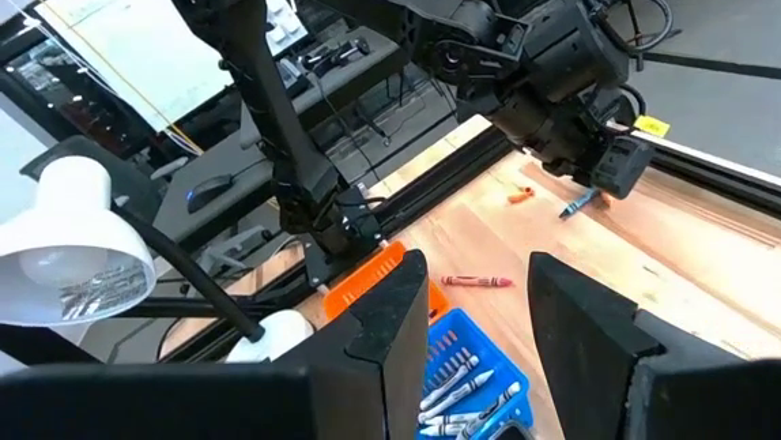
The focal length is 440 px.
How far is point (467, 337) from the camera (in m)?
0.408
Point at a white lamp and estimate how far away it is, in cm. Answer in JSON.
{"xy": [76, 263], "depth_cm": 39.2}
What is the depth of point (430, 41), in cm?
37.8
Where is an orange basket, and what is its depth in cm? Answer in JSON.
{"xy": [358, 278], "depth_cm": 52.6}
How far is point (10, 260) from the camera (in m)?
0.355
